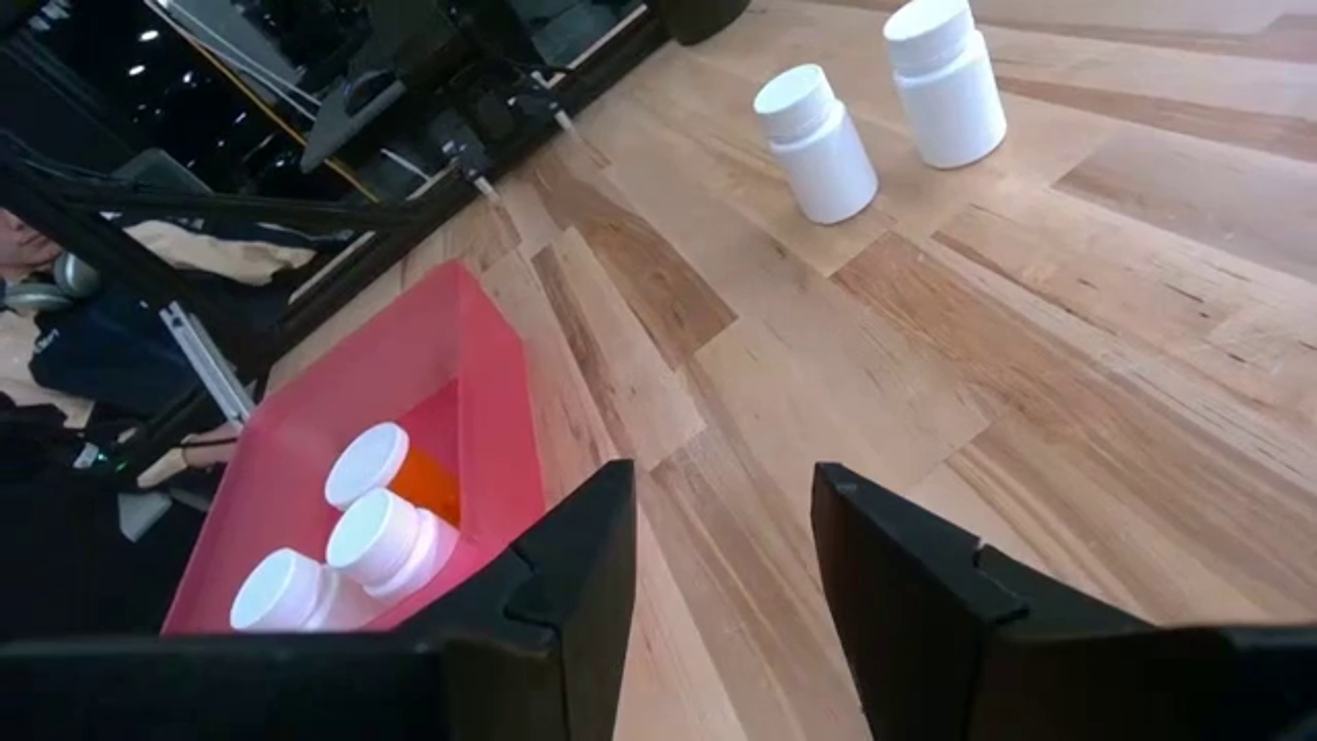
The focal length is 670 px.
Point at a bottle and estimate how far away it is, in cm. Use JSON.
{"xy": [807, 124], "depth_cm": 31.8}
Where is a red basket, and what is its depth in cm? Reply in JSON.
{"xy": [422, 371], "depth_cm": 45.9}
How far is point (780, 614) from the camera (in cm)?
23.1
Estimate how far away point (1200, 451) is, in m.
0.191
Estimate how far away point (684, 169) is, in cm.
48.7
